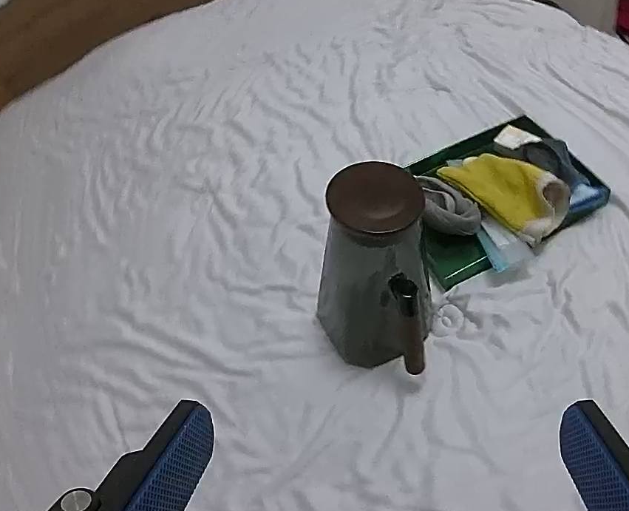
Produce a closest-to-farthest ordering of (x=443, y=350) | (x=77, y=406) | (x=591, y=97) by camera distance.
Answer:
(x=443, y=350) → (x=77, y=406) → (x=591, y=97)

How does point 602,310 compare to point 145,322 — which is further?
point 145,322

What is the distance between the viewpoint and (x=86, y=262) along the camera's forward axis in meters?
0.78

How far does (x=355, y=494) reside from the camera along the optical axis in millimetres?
426

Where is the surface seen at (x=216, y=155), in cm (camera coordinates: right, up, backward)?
(-19.0, 19.1, -84.3)

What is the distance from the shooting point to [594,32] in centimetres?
81.8

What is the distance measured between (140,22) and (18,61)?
0.50 m

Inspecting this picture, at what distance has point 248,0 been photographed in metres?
1.22

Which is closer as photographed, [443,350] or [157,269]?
[443,350]

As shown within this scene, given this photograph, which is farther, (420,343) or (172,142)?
(172,142)

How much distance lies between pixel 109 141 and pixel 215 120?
1.039 feet

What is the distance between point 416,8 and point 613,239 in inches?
33.11

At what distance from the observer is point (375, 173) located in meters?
0.41

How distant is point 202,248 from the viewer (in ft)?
2.30

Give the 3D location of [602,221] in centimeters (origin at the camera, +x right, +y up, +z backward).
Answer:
(39.5, 5.2, -53.2)

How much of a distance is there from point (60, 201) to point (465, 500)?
1.00 m

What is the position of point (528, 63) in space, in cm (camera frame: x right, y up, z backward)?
(42.2, 40.3, -79.1)

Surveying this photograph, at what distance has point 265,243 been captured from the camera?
0.66 meters

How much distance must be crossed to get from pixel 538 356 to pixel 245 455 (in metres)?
0.36

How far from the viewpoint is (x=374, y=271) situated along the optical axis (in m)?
0.41

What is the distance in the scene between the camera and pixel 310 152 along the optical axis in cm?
76.6

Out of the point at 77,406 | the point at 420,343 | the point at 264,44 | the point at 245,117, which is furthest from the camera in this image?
the point at 264,44

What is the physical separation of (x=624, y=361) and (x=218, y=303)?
0.53 meters
